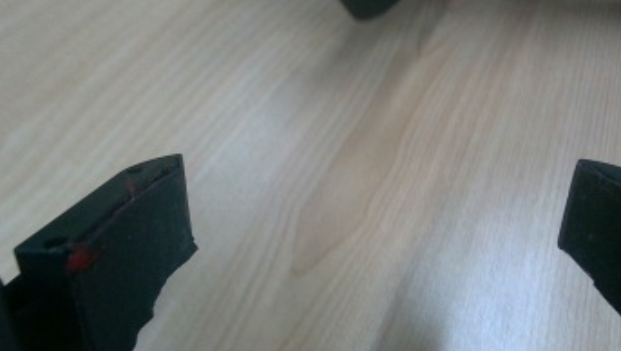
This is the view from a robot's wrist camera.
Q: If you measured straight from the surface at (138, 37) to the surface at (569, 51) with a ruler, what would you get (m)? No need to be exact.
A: Approximately 0.23 metres.
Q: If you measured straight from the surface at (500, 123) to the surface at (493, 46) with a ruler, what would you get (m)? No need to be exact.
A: Approximately 0.06 metres.
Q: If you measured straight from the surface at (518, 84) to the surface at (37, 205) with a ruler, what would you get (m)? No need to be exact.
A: Approximately 0.22 metres.
